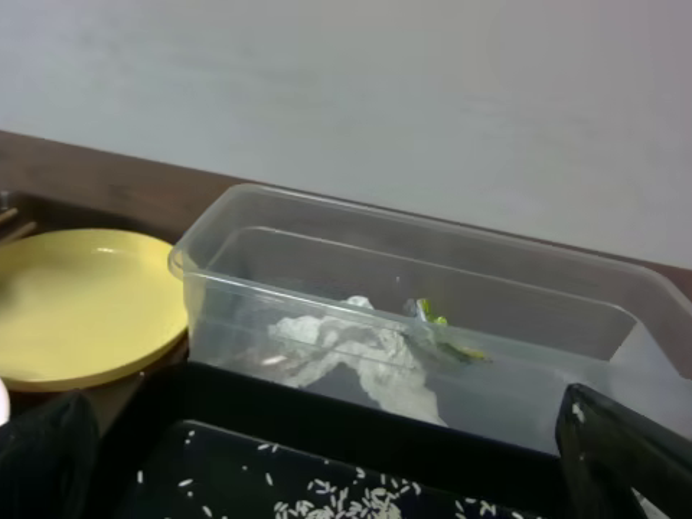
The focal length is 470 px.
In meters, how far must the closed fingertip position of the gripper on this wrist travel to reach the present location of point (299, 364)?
0.177

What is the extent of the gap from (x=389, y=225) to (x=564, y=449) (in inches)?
10.36

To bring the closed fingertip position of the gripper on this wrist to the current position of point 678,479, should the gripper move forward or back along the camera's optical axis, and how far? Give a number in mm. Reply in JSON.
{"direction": "back", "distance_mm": 30}

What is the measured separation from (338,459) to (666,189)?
0.509m

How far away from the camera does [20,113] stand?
622 mm

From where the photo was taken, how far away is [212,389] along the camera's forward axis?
26.9cm

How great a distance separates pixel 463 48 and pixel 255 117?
0.255 metres

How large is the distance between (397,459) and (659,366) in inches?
7.23

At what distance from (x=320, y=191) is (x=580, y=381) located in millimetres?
428

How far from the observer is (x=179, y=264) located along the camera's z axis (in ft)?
0.816

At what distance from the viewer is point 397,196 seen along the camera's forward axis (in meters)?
0.606

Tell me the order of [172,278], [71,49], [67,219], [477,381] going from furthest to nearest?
1. [71,49]
2. [67,219]
3. [172,278]
4. [477,381]

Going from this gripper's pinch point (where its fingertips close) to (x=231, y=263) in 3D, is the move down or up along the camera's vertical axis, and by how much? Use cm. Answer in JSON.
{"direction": "up", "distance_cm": 3.2}

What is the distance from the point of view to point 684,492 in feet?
0.209

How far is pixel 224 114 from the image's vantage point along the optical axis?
23.02 inches

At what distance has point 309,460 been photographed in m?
0.273

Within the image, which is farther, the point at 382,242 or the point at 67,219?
the point at 67,219

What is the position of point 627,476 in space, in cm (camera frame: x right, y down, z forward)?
(4.3, 3.3, 7.4)

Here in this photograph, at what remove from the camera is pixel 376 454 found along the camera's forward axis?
10.62 inches

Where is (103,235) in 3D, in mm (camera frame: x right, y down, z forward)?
(-218, -21, 405)

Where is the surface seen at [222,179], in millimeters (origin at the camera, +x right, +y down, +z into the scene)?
(-164, -106, 612)

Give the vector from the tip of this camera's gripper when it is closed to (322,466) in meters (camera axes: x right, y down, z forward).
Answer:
(-0.008, 0.086, 0.176)

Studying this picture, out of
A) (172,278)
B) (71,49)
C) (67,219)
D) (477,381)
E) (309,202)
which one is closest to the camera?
(477,381)

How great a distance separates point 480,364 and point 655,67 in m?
0.435

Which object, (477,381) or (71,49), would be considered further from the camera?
(71,49)

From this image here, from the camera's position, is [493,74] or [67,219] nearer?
[67,219]

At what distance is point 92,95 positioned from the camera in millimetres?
595
